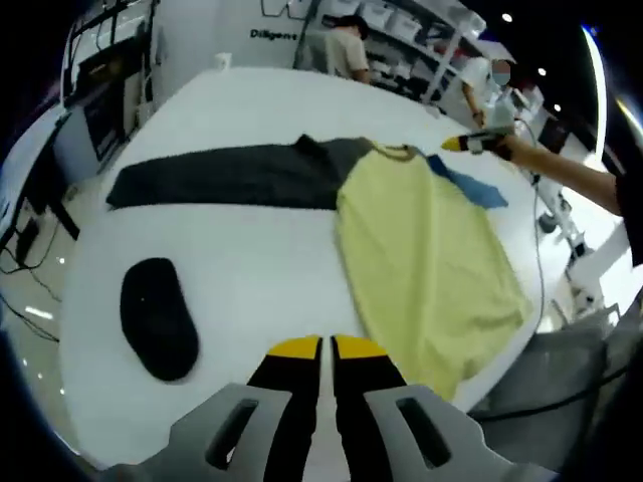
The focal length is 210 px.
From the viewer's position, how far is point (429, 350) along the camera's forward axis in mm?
184

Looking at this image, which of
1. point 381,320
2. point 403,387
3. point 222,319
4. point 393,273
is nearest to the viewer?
point 403,387

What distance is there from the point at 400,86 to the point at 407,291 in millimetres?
2554

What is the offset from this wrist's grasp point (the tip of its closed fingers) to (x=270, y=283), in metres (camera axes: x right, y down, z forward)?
(-0.048, -0.014, 0.063)

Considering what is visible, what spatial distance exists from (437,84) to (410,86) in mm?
359

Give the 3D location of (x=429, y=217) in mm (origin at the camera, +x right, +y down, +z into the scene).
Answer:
(158, -40, 303)

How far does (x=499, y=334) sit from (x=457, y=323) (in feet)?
0.344

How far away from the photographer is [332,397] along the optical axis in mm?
143

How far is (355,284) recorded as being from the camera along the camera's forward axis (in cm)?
20.8

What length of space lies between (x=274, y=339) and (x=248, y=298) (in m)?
0.042

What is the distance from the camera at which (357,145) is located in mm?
368

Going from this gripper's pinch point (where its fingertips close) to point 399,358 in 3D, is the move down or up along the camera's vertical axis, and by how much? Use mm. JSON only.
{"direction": "down", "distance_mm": 59}

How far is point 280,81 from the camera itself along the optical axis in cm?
56.4

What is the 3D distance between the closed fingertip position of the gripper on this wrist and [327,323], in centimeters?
6.0

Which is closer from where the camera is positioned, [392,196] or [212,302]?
[212,302]

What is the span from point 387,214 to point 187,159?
29.6 centimetres

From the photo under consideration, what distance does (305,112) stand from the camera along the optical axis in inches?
16.62

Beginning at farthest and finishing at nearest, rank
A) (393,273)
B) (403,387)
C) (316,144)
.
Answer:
(316,144)
(393,273)
(403,387)

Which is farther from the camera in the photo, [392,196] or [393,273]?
[392,196]

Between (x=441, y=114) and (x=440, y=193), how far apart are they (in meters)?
1.144

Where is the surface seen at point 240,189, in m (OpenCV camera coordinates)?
(-0.105, -0.066, 0.239)

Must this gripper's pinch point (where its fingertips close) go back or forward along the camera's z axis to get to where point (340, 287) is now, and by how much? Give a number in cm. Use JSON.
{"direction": "forward", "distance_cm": 7.9}

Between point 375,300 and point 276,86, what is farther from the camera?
point 276,86

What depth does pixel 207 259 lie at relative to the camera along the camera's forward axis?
0.181m

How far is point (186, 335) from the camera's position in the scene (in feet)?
0.414

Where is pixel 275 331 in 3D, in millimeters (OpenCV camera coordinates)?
(-43, 73, 164)

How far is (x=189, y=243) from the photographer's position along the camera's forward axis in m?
0.184
